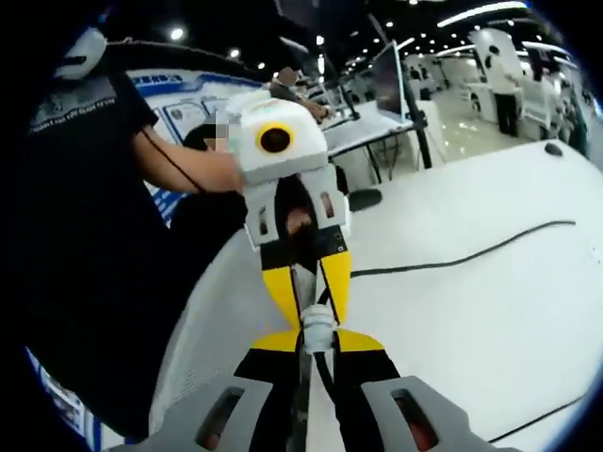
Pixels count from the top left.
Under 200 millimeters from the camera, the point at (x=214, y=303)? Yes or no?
No.

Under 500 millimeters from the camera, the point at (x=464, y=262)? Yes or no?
Yes.

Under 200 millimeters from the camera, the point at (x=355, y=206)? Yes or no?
No.

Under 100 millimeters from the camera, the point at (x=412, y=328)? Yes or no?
No.

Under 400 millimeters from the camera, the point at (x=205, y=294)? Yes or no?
Yes.

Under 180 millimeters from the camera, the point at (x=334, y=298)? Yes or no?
Yes.

